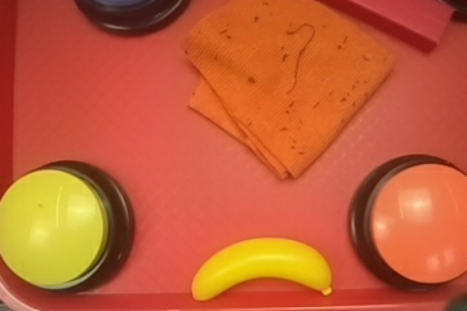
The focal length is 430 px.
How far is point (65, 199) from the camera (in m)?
0.246
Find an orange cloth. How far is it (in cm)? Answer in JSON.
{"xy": [289, 69], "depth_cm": 27.0}
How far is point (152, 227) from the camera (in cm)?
27.7
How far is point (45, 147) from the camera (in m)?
0.277
